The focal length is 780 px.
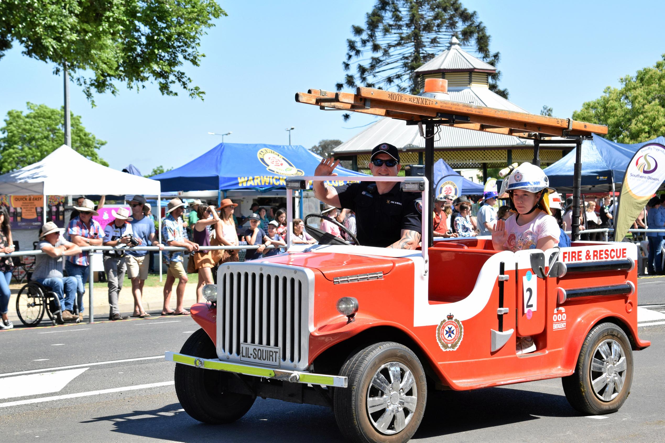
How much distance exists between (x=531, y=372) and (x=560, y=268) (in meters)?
0.80

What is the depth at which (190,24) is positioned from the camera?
2056 centimetres

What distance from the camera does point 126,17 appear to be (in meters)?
18.3

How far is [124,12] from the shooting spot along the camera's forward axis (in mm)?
18891

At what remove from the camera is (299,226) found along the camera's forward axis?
14.5 metres

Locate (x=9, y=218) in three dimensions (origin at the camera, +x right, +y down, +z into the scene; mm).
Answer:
(-5242, -47, 12664)

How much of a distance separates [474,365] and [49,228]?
28.2 feet

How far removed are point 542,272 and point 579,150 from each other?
5.31 ft

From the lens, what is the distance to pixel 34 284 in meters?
12.0

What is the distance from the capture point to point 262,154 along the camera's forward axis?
72.0 feet

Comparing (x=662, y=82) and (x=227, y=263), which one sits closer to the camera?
(x=227, y=263)

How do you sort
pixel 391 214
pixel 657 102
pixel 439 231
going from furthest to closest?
pixel 657 102 → pixel 439 231 → pixel 391 214

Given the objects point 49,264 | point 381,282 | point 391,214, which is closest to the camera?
point 381,282

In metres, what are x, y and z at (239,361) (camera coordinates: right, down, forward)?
(-0.63, 0.95, 5.26)

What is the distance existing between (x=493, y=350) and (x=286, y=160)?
55.3 ft

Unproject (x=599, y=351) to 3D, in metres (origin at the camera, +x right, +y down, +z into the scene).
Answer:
(2.10, 1.02, 6.16)

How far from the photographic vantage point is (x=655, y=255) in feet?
62.2

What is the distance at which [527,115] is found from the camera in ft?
20.6

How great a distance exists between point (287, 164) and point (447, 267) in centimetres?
1604

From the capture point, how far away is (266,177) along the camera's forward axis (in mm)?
20938

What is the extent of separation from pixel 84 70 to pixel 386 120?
97.4 feet

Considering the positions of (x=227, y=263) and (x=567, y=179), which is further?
(x=567, y=179)

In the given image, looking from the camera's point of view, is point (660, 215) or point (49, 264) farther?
point (660, 215)
